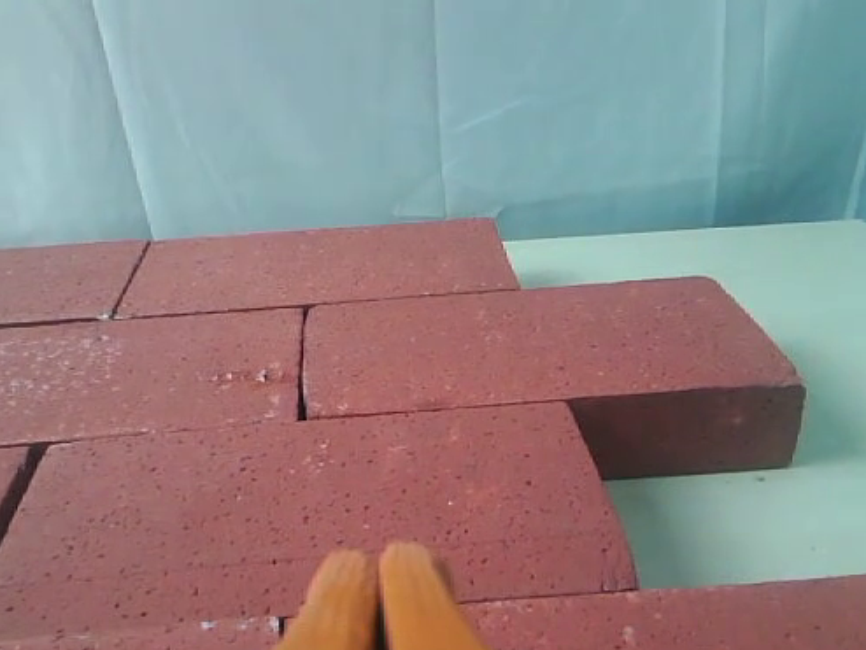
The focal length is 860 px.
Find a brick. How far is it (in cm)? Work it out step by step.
Location: (675, 384)
Edges: (306, 399), (793, 368)
Size in the image = √((793 − 306)² + (399 − 368)²) = 488 px
True size ≈ 23.0 cm
Distance = focal length × true size ÷ size in the image = 860 × 23.0 ÷ 488 = 40.5 cm
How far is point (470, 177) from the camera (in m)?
0.71
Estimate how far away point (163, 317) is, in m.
0.49
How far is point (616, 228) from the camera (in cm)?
74.0
